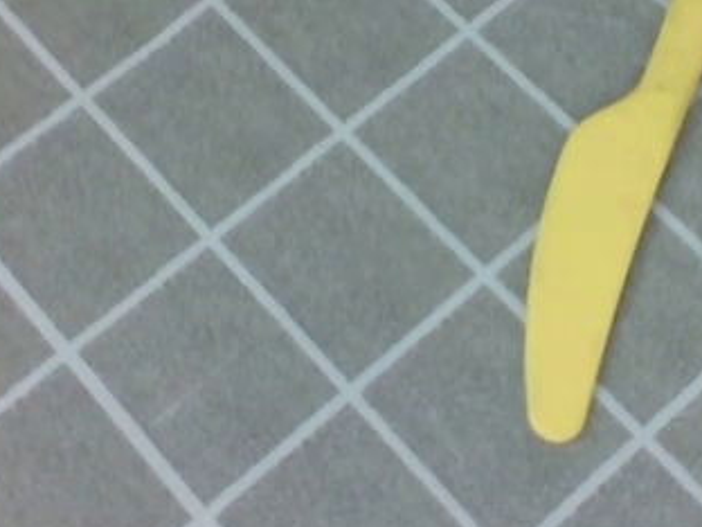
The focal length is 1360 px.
* **3D distance between point 203,379 and point 232,278 (millimeters):** 23
* **3D distance between point 509,138 and point 525,318 (millimeters):** 43
* **3D distance between point 455,489 and point 383,336 (millimeters):** 36
* **point 230,39 range from camera (millimeters):** 321
* **range to point 203,379 (millimeters):** 291
* **point 509,138 z-depth (millimeters):** 305
